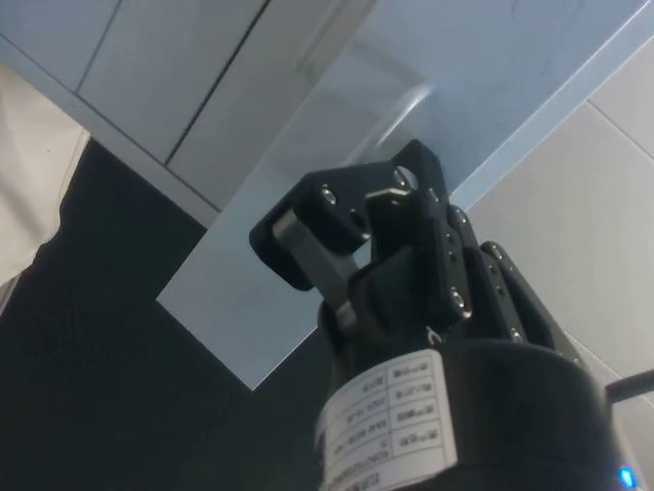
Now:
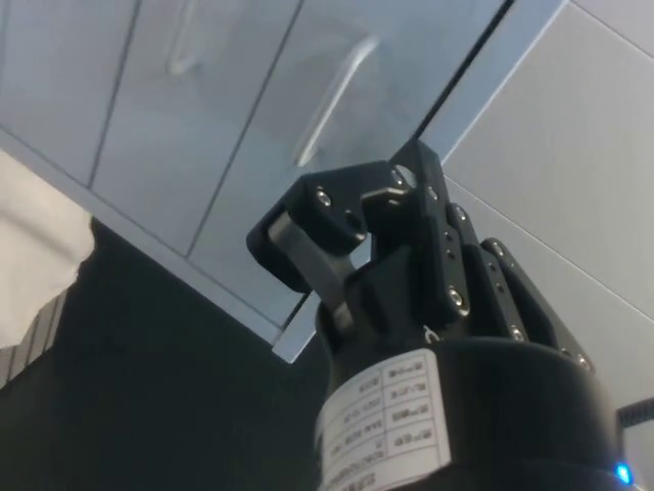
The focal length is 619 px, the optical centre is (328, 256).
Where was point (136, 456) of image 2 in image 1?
[80, 444]
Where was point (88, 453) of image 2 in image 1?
[31, 440]
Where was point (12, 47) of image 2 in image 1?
[115, 28]
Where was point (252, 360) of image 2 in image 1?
[197, 353]
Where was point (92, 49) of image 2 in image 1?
[203, 40]
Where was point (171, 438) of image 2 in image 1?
[116, 427]
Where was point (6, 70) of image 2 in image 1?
[102, 48]
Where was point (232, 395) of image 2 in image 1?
[177, 386]
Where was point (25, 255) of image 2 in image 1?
[2, 231]
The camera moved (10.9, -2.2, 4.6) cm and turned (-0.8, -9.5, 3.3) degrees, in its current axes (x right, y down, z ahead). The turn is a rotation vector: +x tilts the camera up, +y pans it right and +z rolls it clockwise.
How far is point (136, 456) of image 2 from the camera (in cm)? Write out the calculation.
Match in image 1: (80, 444)
Lens distortion: small
Without the rotation = (80, 444) rotated by (0.8, 9.5, -3.3) degrees = (204, 436)
Disparity in x = 204 - 136 = 68 px
Pixels from centre = 204 - 328 = -124 px
Depth = (focal length * move right - pixels from centre * move ahead) / disparity = (619 * 10.9 - (-124) * 4.6) / 68 = (6747.1 - (-570.4)) / 68 = 7317.5 / 68 = 107.6 cm
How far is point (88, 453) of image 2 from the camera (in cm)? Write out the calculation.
Match in image 1: (31, 440)
Lens distortion: small
Without the rotation = (31, 440) rotated by (0.8, 9.5, -3.3) degrees = (160, 433)
Disparity in x = 160 - 88 = 72 px
Pixels from centre = 160 - 328 = -168 px
Depth = (focal length * move right - pixels from centre * move ahead) / disparity = (619 * 10.9 - (-168) * 4.6) / 72 = (6747.1 - (-772.8)) / 72 = 7519.9 / 72 = 104.4 cm
